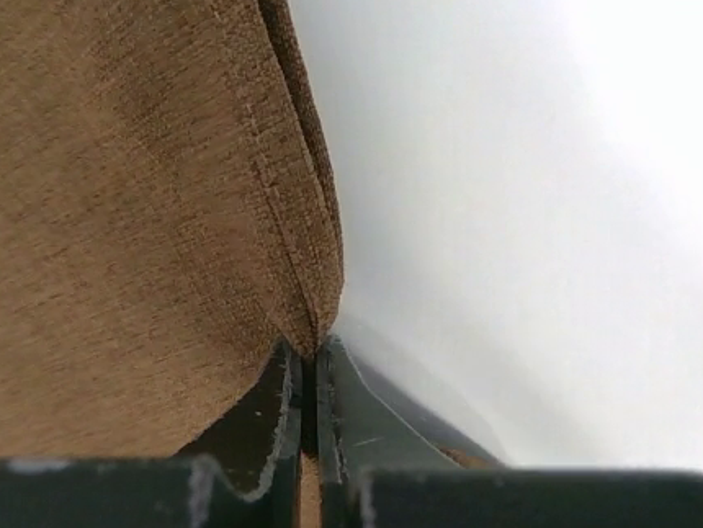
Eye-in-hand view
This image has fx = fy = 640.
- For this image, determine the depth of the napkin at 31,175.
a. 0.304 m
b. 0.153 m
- b
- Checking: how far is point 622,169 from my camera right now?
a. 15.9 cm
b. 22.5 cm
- a
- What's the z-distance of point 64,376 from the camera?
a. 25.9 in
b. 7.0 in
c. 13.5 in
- b
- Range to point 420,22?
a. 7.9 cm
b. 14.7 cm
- b
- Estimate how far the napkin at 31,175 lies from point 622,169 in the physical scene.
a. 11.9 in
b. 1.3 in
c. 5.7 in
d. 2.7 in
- c
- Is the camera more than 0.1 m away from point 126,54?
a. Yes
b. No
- a
